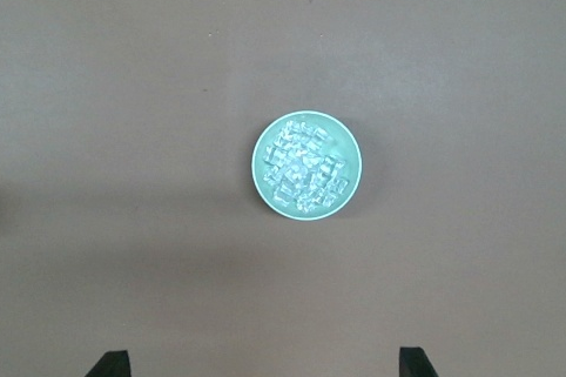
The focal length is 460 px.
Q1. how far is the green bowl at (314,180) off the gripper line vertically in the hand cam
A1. 2.4 cm up

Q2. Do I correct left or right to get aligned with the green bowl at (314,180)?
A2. right

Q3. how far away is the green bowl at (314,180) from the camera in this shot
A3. around 58.7 cm

